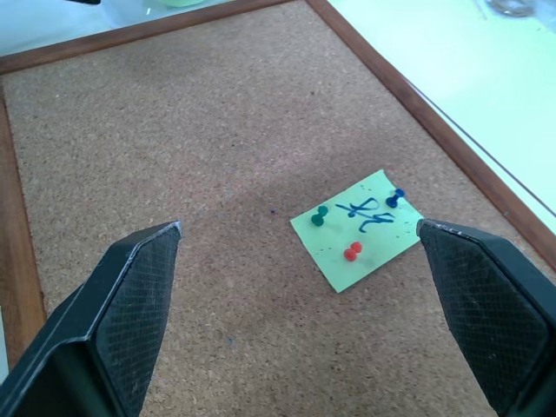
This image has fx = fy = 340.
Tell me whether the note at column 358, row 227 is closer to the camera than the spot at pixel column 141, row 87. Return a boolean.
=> true
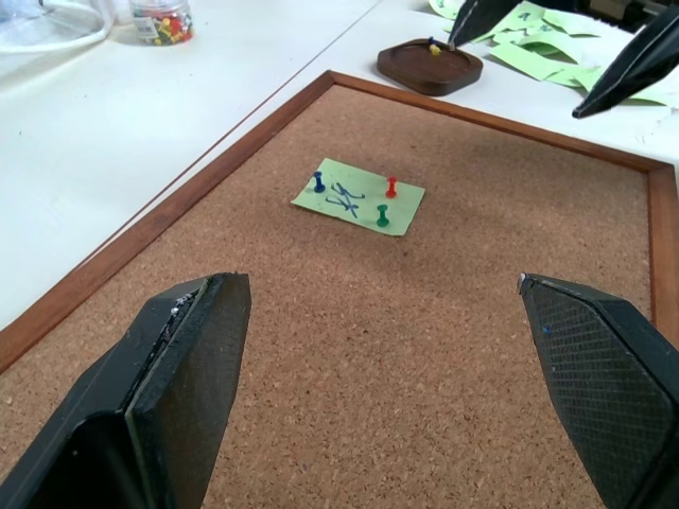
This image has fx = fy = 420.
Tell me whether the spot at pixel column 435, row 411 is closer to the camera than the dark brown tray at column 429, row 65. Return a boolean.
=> true
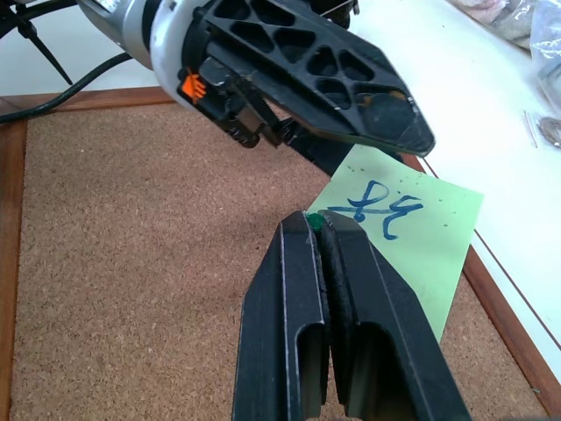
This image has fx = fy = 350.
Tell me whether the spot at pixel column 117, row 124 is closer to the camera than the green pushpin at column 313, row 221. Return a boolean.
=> false
